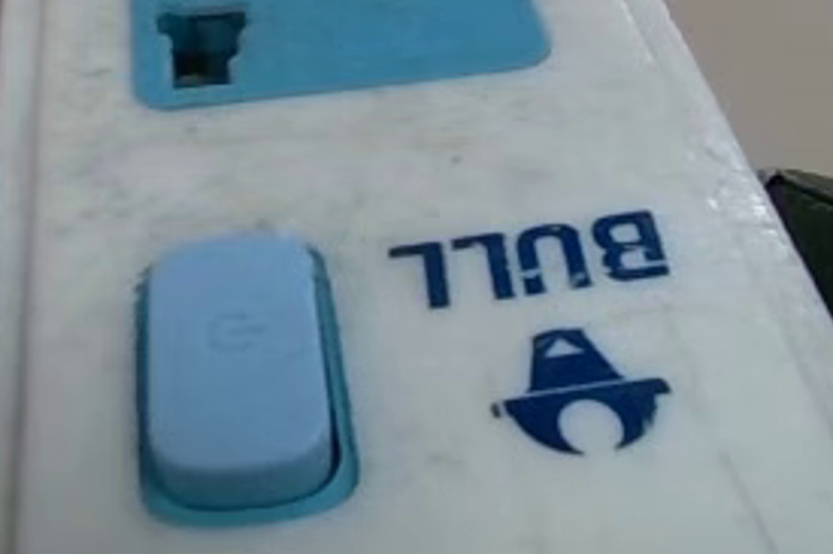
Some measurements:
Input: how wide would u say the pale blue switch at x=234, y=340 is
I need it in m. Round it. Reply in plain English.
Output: The estimated width of the pale blue switch at x=234, y=340 is 0.01 metres.
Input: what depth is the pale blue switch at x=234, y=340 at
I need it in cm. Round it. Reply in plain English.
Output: The pale blue switch at x=234, y=340 has a depth from the camera of 7 centimetres.
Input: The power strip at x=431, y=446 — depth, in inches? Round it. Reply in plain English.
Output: The depth of the power strip at x=431, y=446 is 3 inches.
